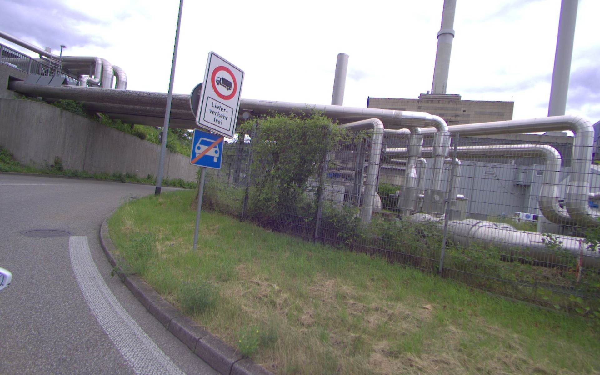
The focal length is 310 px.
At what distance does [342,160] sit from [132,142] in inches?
1013

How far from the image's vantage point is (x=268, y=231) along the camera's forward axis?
760 centimetres

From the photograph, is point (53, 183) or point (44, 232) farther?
point (53, 183)

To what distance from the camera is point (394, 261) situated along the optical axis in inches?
236

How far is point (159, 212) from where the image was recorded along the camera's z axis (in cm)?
990

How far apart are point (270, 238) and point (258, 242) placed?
28 centimetres

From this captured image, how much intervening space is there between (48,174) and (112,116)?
8.90 metres

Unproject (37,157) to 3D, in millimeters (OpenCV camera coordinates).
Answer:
(-16563, -2293, 19368)

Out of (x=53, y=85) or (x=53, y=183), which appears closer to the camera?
(x=53, y=183)

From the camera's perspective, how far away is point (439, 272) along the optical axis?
5615mm

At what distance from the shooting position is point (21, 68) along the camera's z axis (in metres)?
21.4

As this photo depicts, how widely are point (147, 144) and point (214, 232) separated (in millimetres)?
25309

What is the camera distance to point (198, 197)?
11.1 meters

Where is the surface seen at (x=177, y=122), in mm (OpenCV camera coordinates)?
(-9533, -5458, 23822)

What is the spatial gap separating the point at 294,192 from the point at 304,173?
636mm

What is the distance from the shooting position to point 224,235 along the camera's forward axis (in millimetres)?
6795

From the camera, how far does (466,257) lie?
220 inches

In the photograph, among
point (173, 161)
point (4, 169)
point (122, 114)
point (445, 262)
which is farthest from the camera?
point (173, 161)

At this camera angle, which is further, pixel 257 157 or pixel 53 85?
pixel 53 85

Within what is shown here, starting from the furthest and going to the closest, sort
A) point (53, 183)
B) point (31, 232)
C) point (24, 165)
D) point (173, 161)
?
point (173, 161) → point (24, 165) → point (53, 183) → point (31, 232)

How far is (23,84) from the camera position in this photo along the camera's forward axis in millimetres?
20670

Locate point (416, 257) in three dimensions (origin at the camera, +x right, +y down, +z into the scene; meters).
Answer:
(2.16, 1.10, 5.79)

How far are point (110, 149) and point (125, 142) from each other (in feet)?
5.35
